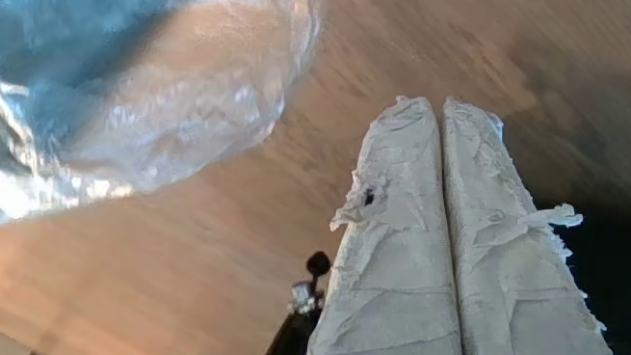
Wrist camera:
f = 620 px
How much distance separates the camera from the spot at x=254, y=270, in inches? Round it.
41 in
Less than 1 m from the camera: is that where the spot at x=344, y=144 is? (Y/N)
Y
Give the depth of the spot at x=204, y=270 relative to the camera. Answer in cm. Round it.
113 cm
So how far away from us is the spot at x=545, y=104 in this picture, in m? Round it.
0.53 m
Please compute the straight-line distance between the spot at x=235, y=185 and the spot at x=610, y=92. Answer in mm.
511 mm
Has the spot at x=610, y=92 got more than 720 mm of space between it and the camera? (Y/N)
N
